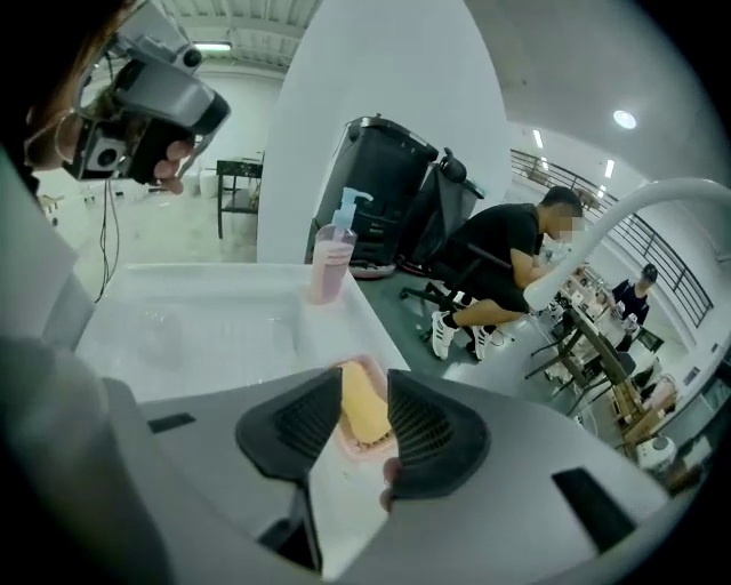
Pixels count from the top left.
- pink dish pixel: (347, 443)
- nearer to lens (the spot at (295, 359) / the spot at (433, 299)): the spot at (295, 359)
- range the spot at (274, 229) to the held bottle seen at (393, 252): not in view
